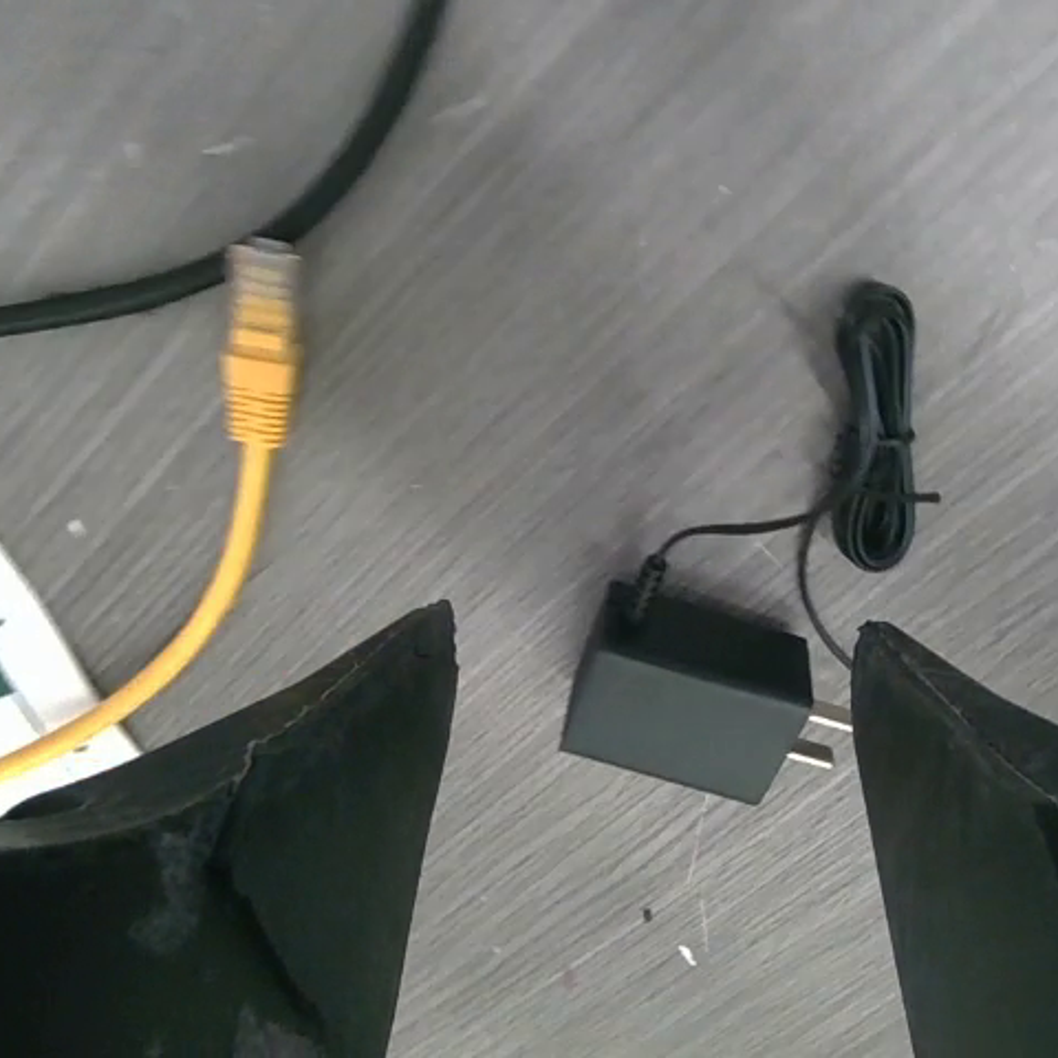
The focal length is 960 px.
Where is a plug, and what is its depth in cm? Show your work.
Pixel: (693, 706)
Edge pixels: (582, 661), (806, 727)
Size in the image = √((806 - 582)² + (727 - 661)²) = 234 px
Real size ≈ 5.1 cm
Distance from the camera = focal length · real size / size in the image = 960 · 5.1 / 234 = 20.9 cm
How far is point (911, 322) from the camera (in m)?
0.20
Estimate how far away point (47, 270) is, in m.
0.20
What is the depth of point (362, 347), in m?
0.20
